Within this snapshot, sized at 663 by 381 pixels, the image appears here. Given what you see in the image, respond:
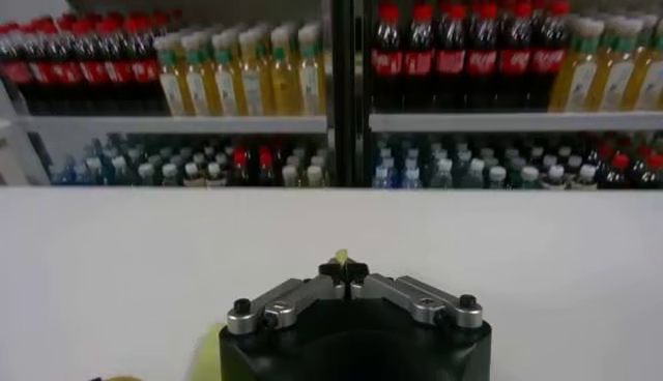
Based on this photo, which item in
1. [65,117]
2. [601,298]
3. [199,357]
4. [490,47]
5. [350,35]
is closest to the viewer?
[199,357]

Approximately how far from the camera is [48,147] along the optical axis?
1152mm

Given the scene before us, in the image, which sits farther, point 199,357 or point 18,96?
point 18,96

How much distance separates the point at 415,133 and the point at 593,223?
2.508 feet

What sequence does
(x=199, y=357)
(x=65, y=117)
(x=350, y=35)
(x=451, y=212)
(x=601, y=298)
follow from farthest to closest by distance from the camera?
(x=65, y=117) > (x=350, y=35) > (x=451, y=212) > (x=601, y=298) > (x=199, y=357)

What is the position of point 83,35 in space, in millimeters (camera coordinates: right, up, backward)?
(-631, 398, -853)

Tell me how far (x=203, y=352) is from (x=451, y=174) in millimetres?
826

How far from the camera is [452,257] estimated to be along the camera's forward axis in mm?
281

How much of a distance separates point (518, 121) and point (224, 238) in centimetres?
75.3

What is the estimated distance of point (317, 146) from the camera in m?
1.084

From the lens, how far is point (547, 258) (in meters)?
0.275

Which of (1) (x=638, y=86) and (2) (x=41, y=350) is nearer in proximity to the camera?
(2) (x=41, y=350)

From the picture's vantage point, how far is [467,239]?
0.983ft

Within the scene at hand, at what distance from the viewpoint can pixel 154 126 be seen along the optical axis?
91.0 cm

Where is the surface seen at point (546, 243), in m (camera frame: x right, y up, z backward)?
(0.180, -0.042, -0.291)

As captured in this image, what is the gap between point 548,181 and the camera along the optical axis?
34.08 inches

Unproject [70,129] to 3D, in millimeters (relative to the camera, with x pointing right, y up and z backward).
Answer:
(-733, 179, -944)

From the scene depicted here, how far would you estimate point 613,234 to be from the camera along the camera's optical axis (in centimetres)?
29.8

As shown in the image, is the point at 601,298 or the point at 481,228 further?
the point at 481,228

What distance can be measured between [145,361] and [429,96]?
0.787m

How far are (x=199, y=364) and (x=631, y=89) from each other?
0.994 meters

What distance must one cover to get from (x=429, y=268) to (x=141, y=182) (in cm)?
100.3

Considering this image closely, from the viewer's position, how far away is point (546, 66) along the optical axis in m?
0.761
